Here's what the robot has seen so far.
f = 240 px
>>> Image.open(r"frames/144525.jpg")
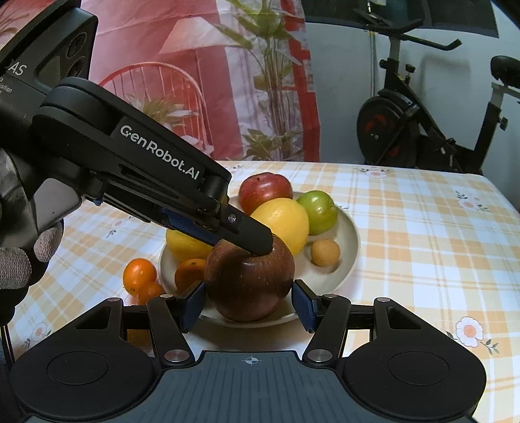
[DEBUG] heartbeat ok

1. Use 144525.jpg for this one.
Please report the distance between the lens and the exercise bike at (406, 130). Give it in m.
0.933 metres
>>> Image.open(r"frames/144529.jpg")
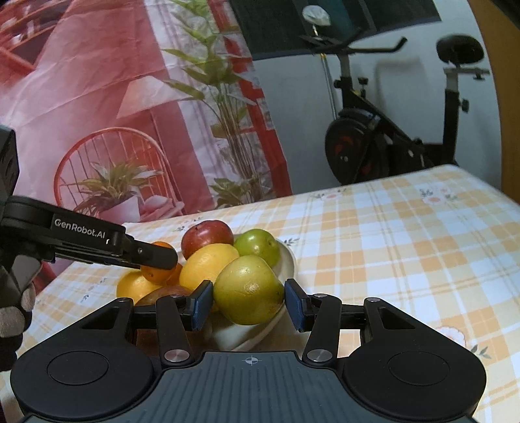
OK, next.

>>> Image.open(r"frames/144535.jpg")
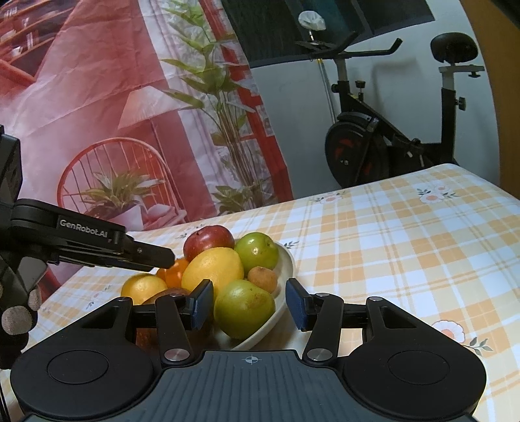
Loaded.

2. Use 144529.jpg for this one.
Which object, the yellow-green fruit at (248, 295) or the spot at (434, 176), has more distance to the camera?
the spot at (434, 176)
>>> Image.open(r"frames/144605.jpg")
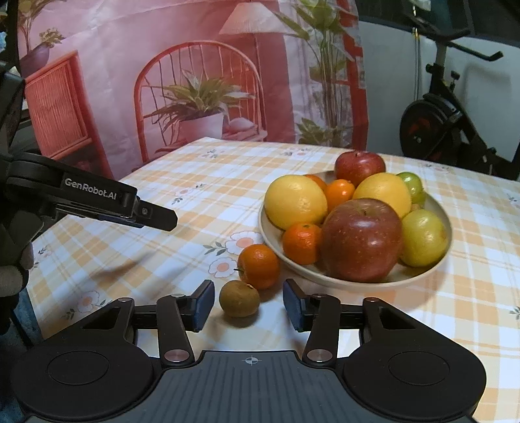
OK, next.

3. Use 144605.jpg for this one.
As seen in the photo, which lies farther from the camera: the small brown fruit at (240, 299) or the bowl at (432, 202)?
the bowl
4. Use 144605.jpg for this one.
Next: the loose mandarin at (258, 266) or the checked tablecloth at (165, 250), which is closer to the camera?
the loose mandarin
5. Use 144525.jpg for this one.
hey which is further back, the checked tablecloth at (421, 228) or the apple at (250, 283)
the checked tablecloth
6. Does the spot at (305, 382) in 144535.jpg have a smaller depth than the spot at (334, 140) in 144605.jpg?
yes
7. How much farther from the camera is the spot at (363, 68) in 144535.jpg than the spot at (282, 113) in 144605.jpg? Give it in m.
0.307 metres
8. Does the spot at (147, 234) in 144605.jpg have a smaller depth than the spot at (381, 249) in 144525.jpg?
no
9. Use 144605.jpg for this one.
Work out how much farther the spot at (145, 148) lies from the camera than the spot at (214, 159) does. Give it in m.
0.182 metres
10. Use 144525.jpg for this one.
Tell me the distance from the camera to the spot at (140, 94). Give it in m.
0.598 metres
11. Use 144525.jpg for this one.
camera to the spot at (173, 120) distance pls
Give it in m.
0.692 metres
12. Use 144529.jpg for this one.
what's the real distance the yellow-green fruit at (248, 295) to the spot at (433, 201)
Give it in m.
0.288 metres
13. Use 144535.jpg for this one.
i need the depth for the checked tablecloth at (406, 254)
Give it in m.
0.197 metres
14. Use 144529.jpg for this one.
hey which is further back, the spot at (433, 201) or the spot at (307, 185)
the spot at (307, 185)
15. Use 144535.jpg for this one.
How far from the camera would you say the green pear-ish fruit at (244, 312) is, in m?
0.160 metres
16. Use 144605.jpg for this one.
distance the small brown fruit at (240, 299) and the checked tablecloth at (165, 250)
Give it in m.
0.128 metres
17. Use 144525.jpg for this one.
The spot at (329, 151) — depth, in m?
1.452 metres
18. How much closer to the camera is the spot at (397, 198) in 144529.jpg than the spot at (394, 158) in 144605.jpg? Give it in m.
0.077 metres
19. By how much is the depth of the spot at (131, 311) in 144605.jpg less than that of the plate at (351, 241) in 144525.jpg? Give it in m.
0.130 metres
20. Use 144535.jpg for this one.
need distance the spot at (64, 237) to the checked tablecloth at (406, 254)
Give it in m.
0.277 metres
